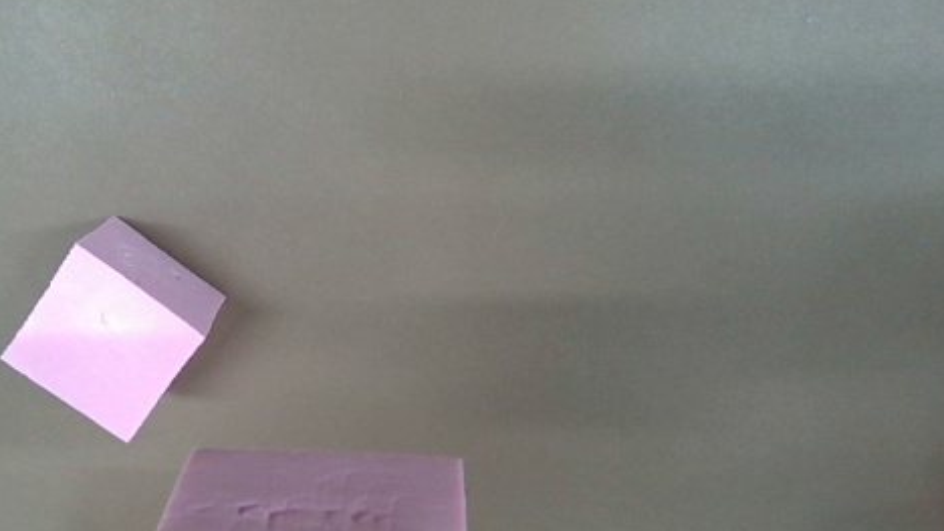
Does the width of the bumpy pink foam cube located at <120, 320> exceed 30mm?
Yes
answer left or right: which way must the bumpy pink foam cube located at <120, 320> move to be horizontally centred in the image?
Right
